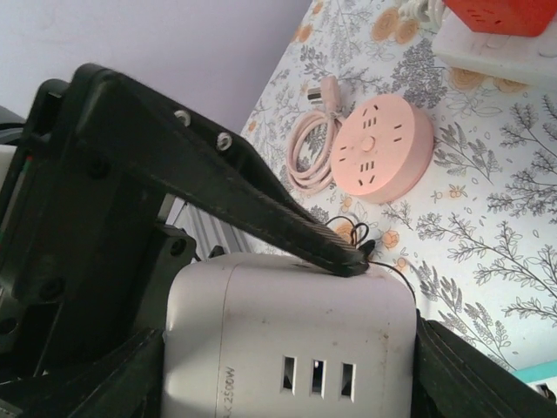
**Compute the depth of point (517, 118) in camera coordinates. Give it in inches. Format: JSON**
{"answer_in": 10.7}

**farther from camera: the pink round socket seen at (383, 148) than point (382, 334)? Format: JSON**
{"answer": true}

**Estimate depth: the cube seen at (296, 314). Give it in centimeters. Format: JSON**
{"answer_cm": 8.2}

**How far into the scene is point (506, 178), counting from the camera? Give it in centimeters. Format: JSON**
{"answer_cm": 26.7}

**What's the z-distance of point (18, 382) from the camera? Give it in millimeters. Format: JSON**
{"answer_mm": 103}

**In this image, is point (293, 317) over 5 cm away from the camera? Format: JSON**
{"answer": true}

